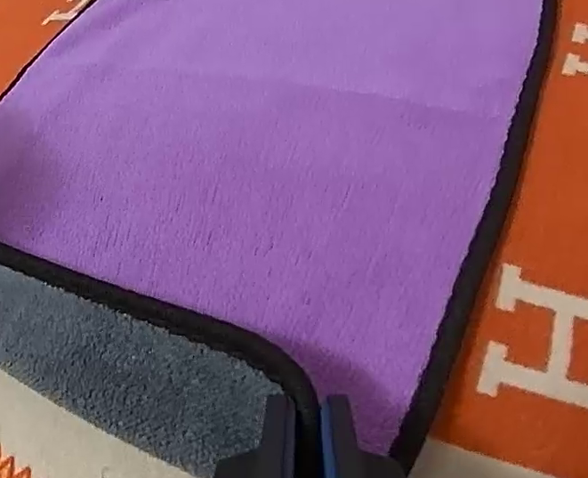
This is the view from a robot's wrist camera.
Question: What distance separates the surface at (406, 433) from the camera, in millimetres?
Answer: 140 mm.

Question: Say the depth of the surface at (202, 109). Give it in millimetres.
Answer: 239 mm.

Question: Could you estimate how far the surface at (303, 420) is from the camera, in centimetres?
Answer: 12.0 cm.

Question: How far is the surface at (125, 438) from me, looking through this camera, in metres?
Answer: 0.152 m.

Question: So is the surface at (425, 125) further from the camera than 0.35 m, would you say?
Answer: No.

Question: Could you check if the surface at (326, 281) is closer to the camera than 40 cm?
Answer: Yes.

